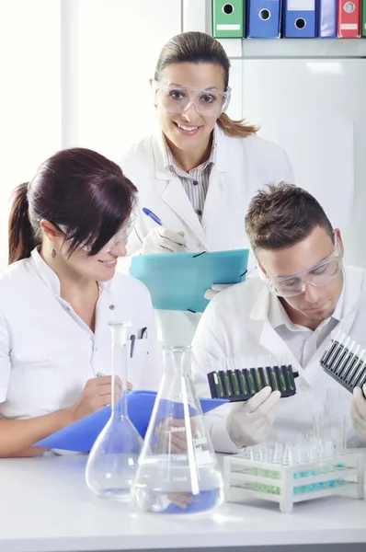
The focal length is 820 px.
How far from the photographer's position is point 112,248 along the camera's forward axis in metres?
1.80

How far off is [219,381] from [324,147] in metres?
2.13

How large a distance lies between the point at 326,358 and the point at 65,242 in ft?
2.14

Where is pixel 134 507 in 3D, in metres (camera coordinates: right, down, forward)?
(-0.07, 0.35, 1.24)

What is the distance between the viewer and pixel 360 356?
1487 mm

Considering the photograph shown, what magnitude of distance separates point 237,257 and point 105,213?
0.51m

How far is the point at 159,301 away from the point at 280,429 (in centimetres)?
61

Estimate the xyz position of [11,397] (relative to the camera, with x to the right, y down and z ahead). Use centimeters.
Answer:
(-37, 26, 177)

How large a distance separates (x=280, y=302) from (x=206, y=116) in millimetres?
716

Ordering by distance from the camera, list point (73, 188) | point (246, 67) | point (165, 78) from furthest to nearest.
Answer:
point (246, 67)
point (165, 78)
point (73, 188)

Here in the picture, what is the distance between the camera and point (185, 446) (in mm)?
1183

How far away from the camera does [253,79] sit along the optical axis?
3365 mm

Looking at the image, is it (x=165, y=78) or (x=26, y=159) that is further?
(x=26, y=159)

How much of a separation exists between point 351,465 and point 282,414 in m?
0.59

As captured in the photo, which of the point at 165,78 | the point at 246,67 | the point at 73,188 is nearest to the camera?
the point at 73,188

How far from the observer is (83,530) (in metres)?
1.13

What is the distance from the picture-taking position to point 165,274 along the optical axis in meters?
2.28

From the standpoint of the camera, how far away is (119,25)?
3.63m

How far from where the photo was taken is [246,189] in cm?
273

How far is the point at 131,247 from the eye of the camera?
2.66 metres

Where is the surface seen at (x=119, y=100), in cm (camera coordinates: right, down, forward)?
(-28, -77, 364)

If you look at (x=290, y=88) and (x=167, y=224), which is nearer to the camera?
(x=167, y=224)

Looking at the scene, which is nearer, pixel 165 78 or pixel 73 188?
pixel 73 188
